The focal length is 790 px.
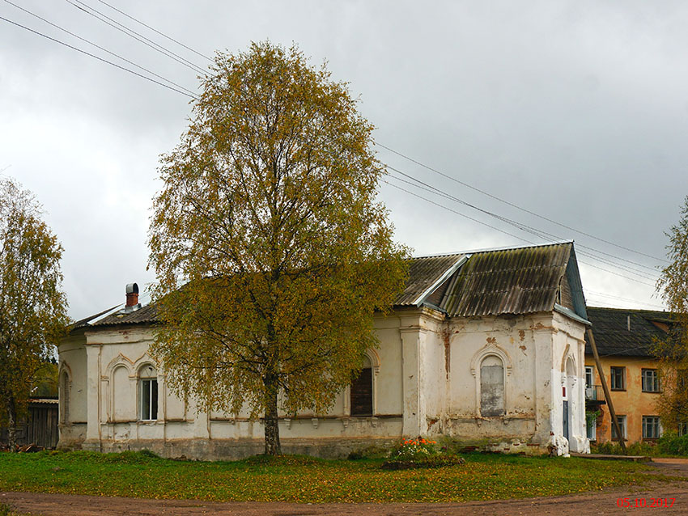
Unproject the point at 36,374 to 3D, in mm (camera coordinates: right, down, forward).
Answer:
(-12505, 4762, 32281)

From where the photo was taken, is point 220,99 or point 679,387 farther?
point 679,387

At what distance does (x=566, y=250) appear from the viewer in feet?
92.2

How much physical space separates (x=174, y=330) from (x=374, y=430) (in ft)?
24.3

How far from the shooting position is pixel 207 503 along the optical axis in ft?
51.1

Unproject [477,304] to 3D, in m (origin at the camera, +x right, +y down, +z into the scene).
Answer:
(4.53, 1.58, 27.00)

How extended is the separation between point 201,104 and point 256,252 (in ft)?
16.3

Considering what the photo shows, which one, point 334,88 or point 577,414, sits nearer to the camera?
point 334,88

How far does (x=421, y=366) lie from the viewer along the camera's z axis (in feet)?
83.9

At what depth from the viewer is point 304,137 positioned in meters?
23.7

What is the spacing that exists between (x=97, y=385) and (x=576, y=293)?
18.6 m

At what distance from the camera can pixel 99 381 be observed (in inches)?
1214

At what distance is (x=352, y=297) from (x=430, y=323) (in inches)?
199

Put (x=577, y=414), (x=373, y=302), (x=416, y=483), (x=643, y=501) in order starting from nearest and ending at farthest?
(x=643, y=501), (x=416, y=483), (x=373, y=302), (x=577, y=414)

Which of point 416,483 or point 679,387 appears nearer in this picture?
point 416,483

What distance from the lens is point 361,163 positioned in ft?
78.5

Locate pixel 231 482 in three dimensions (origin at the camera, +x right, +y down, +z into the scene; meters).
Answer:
(-2.65, 5.26, 18.58)

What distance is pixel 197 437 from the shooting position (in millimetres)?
28609

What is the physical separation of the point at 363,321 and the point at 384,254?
2154 mm

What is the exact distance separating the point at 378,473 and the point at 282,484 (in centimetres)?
337

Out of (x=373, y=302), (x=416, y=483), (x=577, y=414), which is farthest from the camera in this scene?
(x=577, y=414)

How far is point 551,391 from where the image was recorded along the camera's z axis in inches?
995

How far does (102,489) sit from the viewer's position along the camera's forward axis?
18031 mm
